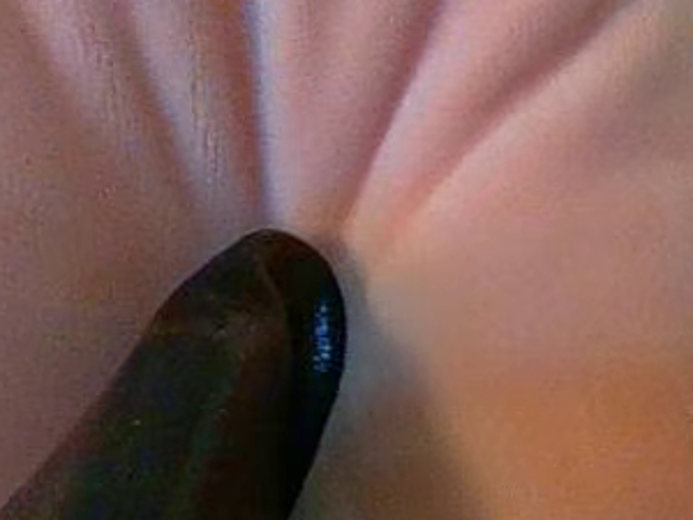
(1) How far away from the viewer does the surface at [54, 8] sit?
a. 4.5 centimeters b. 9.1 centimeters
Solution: b
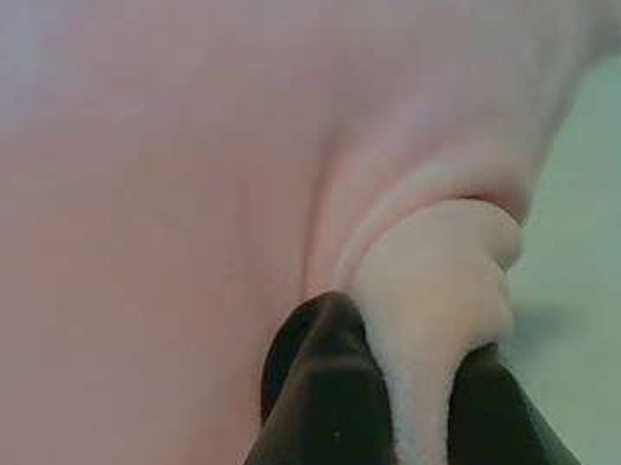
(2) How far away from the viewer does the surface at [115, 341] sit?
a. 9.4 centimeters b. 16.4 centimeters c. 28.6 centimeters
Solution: a
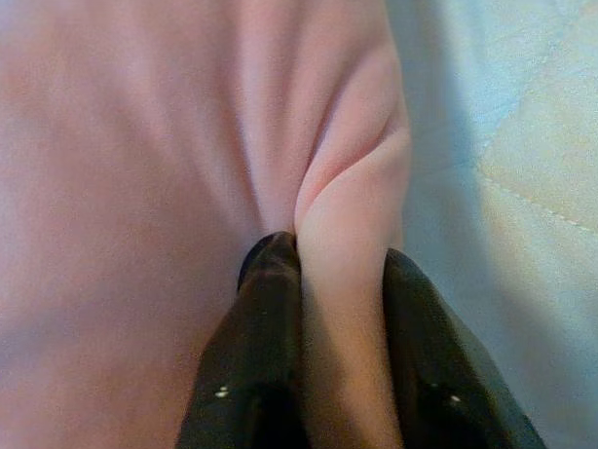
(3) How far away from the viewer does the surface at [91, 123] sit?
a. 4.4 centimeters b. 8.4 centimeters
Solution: b
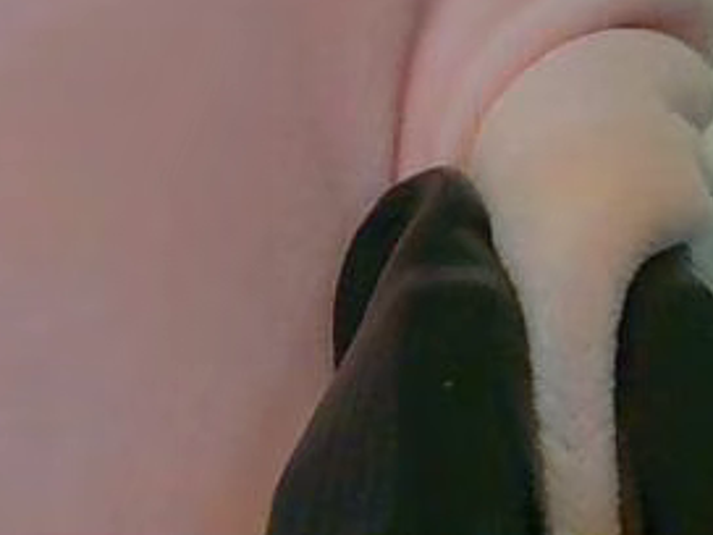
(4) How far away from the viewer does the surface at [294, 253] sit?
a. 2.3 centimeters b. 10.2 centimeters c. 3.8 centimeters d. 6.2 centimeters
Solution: b
